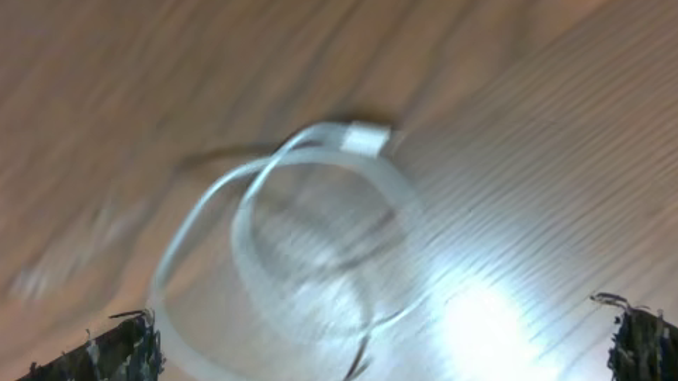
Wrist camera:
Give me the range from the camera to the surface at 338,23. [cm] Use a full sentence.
From where the picture was taken, the surface at 338,23 is about 18.5 centimeters away.

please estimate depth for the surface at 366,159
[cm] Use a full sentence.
The camera sees the surface at 366,159 at a depth of 20.6 centimeters.

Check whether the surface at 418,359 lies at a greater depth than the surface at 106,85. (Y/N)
Y

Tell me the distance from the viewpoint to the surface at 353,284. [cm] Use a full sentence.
The photo places the surface at 353,284 at a depth of 23.1 centimeters.

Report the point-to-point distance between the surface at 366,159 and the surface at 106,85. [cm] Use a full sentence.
The estimated distance from the surface at 106,85 to the surface at 366,159 is 11.4 centimeters.

